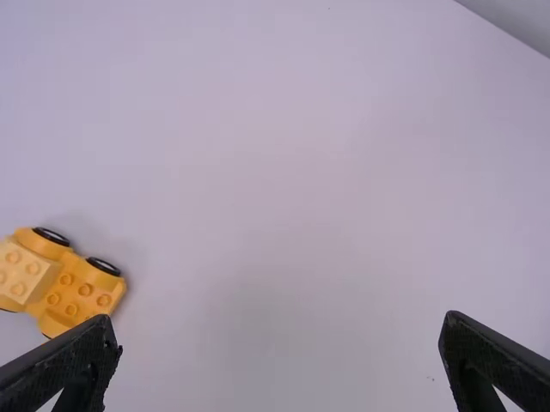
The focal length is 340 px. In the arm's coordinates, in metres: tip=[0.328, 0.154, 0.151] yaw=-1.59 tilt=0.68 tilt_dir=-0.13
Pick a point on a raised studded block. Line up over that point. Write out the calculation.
Raised studded block: at (19, 272)
Spot straight below the gripper: (259, 303)
Gap right in the picture ≈ -0.166 m
Gap up in the picture ≈ 0.024 m
Picture right, in the arm's axes = (cos(yaw), sin(yaw)) = (cos(-1.59), sin(-1.59)) = (-0.019, -1.000)
Picture up, in the arm's axes = (-sin(yaw), cos(yaw)) = (1.000, -0.019)
Move = gap right · picture right + gap up · picture up = -0.166 · (-0.019, -1.000) + 0.024 · (1.000, -0.019) = (0.027, 0.166) m
New position = tip + move = (0.328, 0.154) + (0.027, 0.166) = (0.355, 0.320) m
Length of the move = √(0.027² + 0.166²) = 0.168 m
Lined up before the move (within 0.02 m)? 0.168 ≥ 0.02, so no
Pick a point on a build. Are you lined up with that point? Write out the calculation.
Build: at (81, 294)
Spot straight below the gripper: (259, 303)
Gap right in the picture ≈ -0.131 m
Gap up in the picture ≈ 0.007 m
Picture right, in the arm's axes = (cos(yaw), sin(yaw)) = (cos(-1.59), sin(-1.59)) = (-0.019, -1.000)
Picture up, in the arm's axes = (-sin(yaw), cos(yaw)) = (1.000, -0.019)
Move = gap right · picture right + gap up · picture up = -0.131 · (-0.019, -1.000) + 0.007 · (1.000, -0.019) = (0.009, 0.131) m
New position = tip + move = (0.328, 0.154) + (0.009, 0.131) = (0.337, 0.285) m
Length of the move = √(0.009² + 0.131²) = 0.131 m
Lined up (within 0.02 m)? 0.131 ≥ 0.02, so no
